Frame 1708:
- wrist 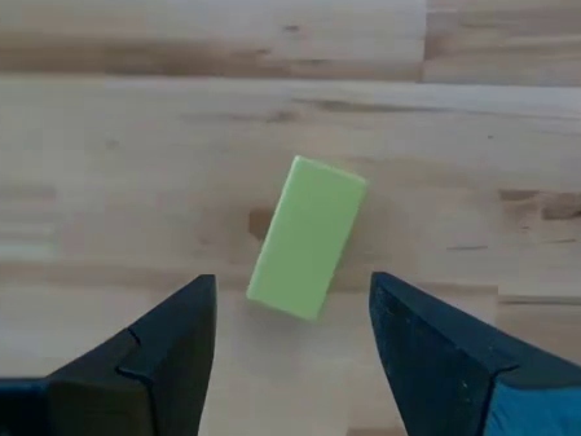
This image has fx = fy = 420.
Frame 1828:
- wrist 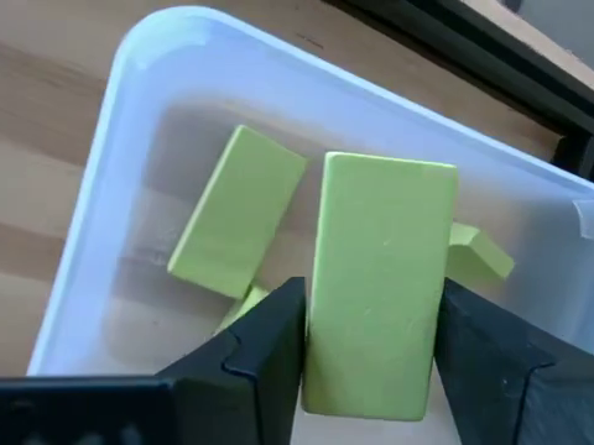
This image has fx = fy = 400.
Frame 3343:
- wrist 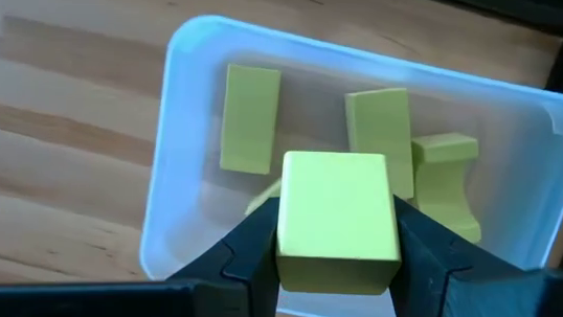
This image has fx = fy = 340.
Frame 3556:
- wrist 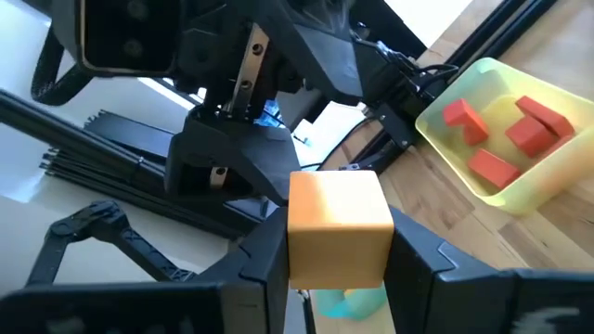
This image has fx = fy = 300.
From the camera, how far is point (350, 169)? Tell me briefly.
54.5 centimetres or so.
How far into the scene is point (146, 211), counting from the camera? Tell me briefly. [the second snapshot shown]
Close to 16.3 centimetres.
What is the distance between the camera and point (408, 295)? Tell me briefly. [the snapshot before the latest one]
7.6 centimetres from the camera.
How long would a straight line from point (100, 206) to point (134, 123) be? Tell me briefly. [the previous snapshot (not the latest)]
Just about 6.2 centimetres.
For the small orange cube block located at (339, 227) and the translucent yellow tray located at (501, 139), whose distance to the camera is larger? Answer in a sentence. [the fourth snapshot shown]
The translucent yellow tray is further away.
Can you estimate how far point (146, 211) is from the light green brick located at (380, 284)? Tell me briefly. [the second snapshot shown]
Best guess: 10.9 centimetres.
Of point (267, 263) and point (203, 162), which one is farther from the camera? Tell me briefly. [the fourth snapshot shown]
Point (203, 162), I'd say.
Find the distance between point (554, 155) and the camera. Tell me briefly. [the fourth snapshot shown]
27.6 centimetres.
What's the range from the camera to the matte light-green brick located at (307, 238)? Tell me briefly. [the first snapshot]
Around 16.7 centimetres.
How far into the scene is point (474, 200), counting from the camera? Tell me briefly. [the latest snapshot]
38.3 centimetres.
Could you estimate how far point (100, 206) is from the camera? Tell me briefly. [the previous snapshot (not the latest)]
About 23.2 centimetres from the camera.
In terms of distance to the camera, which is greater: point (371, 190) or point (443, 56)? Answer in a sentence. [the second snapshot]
Point (443, 56) is further.
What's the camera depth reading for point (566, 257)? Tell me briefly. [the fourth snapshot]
Roughly 28.1 centimetres from the viewpoint.
